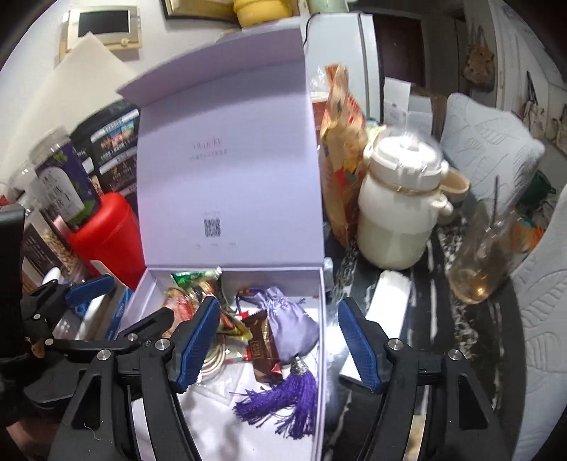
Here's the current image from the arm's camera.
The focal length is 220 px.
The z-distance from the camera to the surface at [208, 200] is 21.5 cm.
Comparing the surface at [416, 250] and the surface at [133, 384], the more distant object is the surface at [416, 250].
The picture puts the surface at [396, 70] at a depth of 220.9 cm.
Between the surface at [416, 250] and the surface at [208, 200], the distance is 24.0 cm.
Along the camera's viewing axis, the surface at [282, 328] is 19.1 cm out.
